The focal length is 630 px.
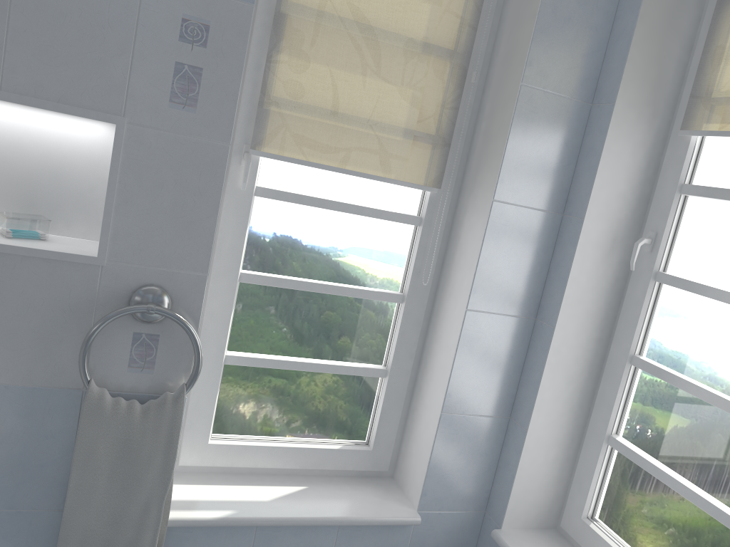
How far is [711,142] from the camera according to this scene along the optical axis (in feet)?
5.62

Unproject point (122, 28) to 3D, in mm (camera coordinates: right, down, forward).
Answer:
(-548, -554, 1426)

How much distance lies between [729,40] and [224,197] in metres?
1.42

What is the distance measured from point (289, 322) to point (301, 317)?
0.04 metres

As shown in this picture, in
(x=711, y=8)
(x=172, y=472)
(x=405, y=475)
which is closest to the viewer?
(x=172, y=472)

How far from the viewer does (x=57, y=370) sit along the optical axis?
5.07 feet

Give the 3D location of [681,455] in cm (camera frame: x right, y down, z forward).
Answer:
(83, 48, 166)

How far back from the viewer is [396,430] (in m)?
2.12

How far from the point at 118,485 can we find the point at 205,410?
35 cm

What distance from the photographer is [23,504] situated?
1.59 metres

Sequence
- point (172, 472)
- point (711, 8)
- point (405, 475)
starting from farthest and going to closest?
point (405, 475), point (711, 8), point (172, 472)

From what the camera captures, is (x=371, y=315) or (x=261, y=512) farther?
(x=371, y=315)

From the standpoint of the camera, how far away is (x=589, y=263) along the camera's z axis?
73.8 inches

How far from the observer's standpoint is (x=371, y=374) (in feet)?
6.75

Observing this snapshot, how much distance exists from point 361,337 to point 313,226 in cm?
40

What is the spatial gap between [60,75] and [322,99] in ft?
2.21

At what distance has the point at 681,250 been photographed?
1.75 metres

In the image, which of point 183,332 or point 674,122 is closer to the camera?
point 183,332

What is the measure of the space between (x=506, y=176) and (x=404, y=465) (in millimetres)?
1006

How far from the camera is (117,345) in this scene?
1.58 m

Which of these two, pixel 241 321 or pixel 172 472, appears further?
pixel 241 321

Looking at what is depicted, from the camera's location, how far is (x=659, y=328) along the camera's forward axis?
179 centimetres

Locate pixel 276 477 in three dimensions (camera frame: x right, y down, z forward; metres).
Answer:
(-0.28, 0.65, 2.02)
